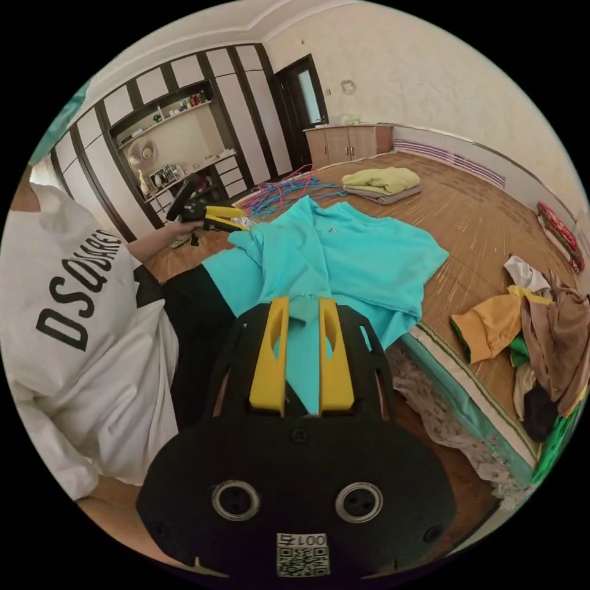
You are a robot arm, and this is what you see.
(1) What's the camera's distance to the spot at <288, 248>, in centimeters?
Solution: 37.3
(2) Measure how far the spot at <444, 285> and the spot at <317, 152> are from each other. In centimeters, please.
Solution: 249.9
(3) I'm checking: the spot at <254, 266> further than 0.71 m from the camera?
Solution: no
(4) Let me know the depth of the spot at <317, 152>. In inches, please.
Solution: 72.4
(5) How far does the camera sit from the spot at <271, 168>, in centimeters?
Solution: 258.7
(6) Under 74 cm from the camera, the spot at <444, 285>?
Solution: yes
